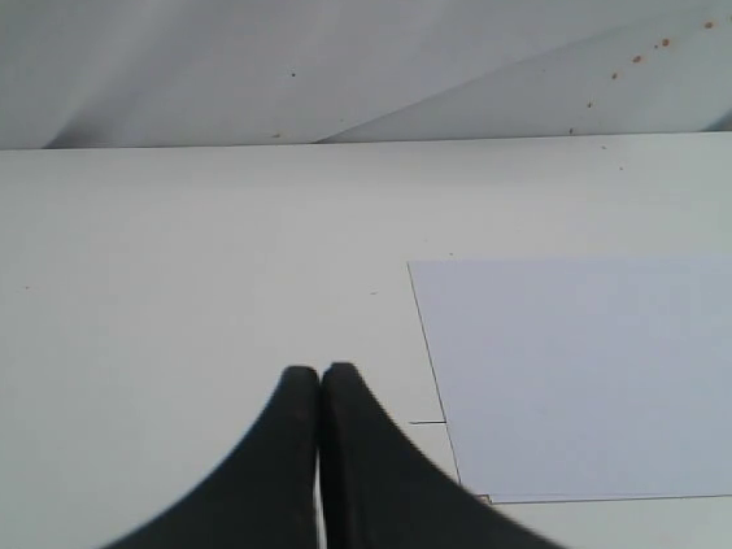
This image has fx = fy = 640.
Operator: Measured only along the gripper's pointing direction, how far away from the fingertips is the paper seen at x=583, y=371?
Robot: about 243 mm
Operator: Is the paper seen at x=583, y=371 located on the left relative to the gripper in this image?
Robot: no
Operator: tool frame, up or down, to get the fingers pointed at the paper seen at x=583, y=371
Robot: down
